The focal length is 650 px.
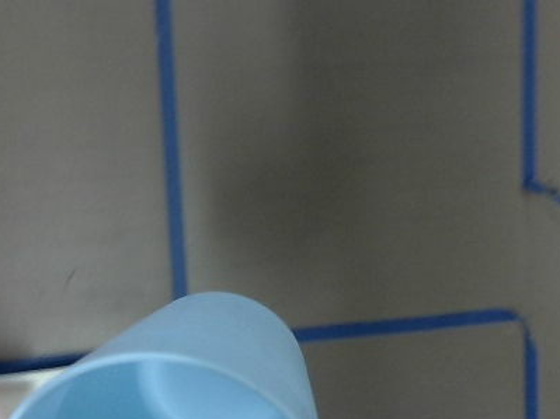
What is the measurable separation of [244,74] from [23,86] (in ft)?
0.454

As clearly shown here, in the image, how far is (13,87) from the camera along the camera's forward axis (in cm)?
41.0

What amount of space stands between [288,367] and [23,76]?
319 millimetres

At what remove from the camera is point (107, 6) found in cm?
41.4

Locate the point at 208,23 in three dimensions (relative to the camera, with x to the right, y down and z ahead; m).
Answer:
(-0.045, -0.118, 0.422)

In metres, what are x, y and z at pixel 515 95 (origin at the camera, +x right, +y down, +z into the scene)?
(0.159, -0.076, 0.445)

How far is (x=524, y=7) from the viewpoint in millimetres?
443

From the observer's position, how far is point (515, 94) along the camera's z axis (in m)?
0.445

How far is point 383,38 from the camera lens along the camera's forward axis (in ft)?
1.423

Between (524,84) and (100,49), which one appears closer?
(100,49)

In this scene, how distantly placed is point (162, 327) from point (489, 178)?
1.097 ft

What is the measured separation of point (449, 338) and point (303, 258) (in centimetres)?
11.7

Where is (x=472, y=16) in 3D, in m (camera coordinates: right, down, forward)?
(0.127, -0.128, 0.439)

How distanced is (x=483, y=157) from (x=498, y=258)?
7.0cm

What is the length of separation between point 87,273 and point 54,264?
0.022 metres

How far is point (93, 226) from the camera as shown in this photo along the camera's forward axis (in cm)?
41.9

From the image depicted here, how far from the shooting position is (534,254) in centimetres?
45.1

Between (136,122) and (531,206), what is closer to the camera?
(136,122)

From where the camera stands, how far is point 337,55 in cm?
43.1

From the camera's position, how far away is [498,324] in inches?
17.71
